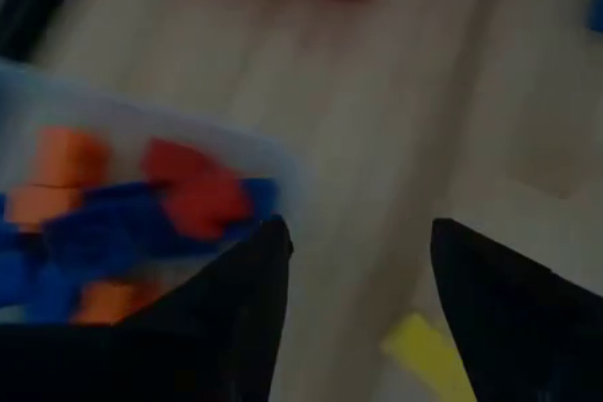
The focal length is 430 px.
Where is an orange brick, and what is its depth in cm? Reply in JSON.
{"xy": [38, 203], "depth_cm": 21.8}
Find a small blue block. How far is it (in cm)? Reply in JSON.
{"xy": [52, 302], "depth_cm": 21.1}
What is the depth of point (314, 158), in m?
0.255
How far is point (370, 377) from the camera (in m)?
0.230
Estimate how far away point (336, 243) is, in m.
0.245
